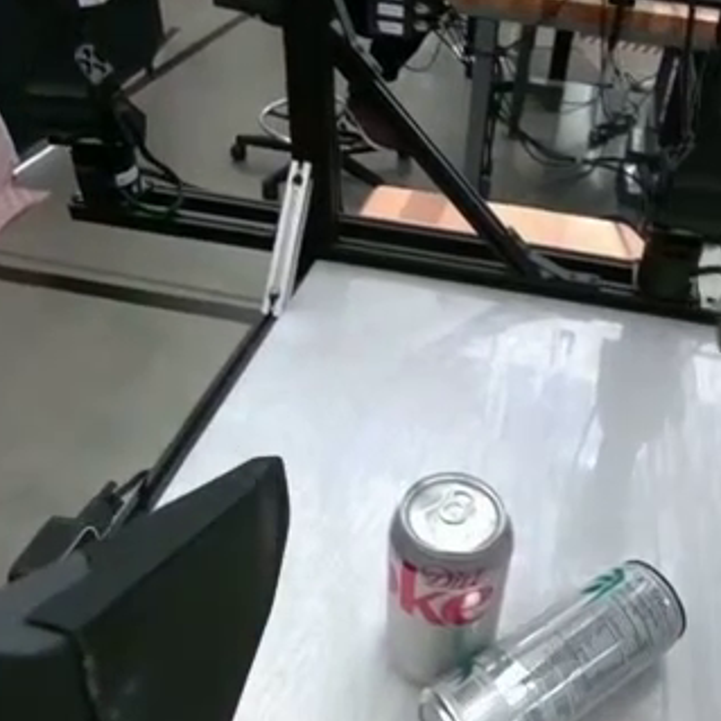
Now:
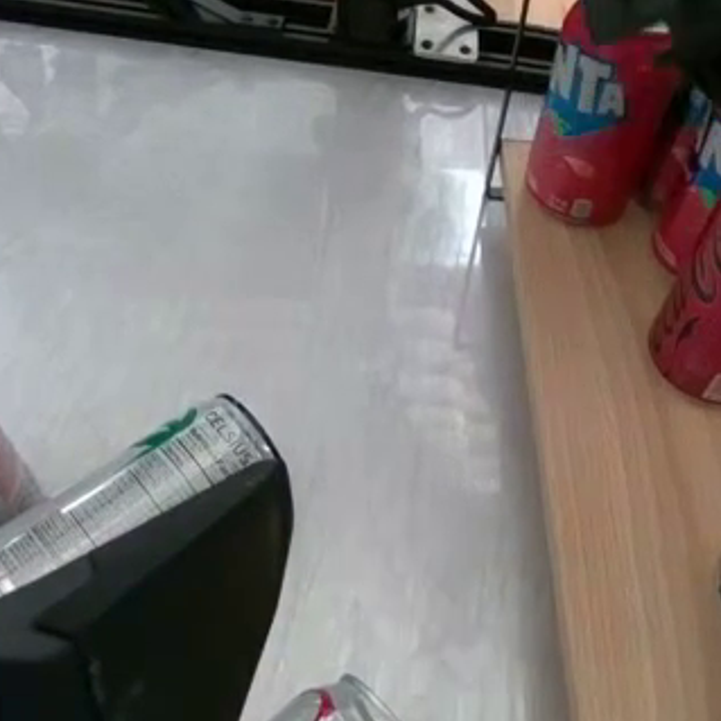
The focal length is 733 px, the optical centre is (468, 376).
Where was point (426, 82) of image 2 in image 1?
[704, 327]
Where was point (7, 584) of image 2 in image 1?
[527, 679]
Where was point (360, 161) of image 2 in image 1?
[669, 388]
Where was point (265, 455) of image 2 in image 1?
[677, 608]
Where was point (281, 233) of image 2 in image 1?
[620, 441]
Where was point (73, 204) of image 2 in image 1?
[468, 409]
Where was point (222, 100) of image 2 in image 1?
[558, 336]
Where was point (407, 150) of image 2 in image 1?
[703, 381]
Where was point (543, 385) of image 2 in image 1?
out of view
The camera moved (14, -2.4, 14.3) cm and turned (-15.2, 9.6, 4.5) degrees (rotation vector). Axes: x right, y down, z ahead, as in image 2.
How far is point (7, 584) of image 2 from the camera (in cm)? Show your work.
Same point in image 1: (527, 679)
Lens distortion: small
Corrected for the turn = (527, 679) rotated by (15.2, -9.6, -4.5) degrees = (418, 468)
Shift in x = 418 - 7 = 411 px
Pixels from centre = 418 - 468 = -50 px
Depth = (focal length × move right - pixels from centre × move ahead) / shift = (733 × 14 - (-50) × 14.3) / 411 = (10262 - (-715)) / 411 = 10977 / 411 = 26.7 cm
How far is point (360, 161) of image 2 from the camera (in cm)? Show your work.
Same point in image 1: (669, 388)
Lens distortion: small
Corrected for the turn = (669, 388) rotated by (15.2, -9.6, -4.5) degrees = (538, 181)
Shift in x = 538 - 360 = 178 px
Pixels from centre = 538 - 468 = 70 px
Depth = (focal length × move right - pixels from centre × move ahead) / shift = (733 × 14 - 70 × 14.3) / 178 = (10262 - 1001) / 178 = 9261 / 178 = 52.0 cm
